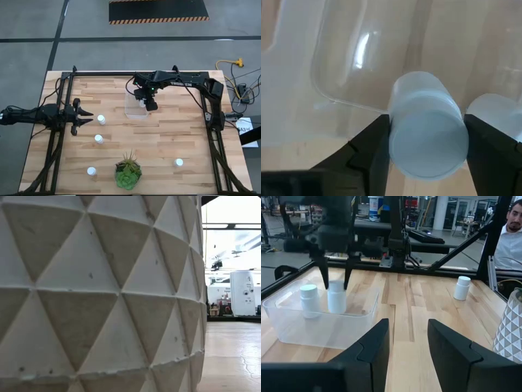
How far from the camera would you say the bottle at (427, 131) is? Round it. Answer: Roughly 9 centimetres.
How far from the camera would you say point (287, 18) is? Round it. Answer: Roughly 18 centimetres.
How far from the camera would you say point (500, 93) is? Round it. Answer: Roughly 18 centimetres.
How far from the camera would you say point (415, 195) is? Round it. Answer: Roughly 20 centimetres.
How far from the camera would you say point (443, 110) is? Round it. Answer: Roughly 9 centimetres.
